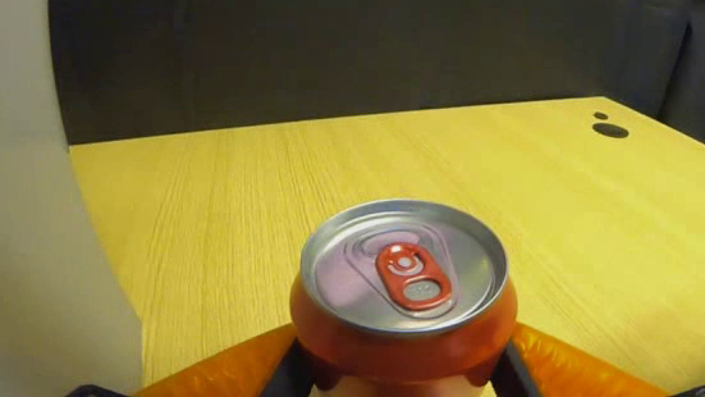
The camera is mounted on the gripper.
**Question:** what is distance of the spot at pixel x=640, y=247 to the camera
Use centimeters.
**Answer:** Roughly 28.4 cm

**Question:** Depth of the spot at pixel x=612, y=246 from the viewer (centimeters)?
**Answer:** Roughly 28.9 cm

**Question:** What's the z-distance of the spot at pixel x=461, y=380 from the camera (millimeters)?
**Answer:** Roughly 99 mm

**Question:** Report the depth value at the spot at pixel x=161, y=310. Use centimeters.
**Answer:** Roughly 24.5 cm

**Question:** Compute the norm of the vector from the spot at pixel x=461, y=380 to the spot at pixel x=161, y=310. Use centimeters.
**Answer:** Roughly 21.6 cm

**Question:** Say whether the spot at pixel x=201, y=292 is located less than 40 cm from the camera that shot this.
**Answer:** Yes

